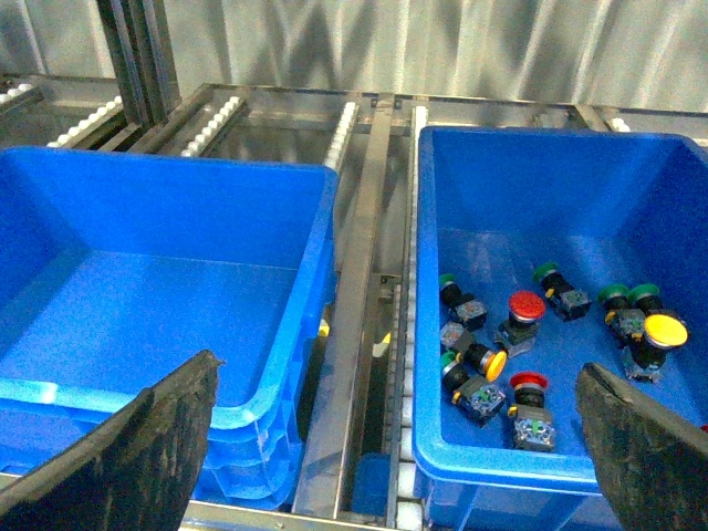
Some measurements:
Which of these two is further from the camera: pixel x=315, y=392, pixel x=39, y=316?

Pixel x=39, y=316.

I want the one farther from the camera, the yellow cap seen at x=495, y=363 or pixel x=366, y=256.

Pixel x=366, y=256.

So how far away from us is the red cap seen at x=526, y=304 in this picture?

51.1 cm.

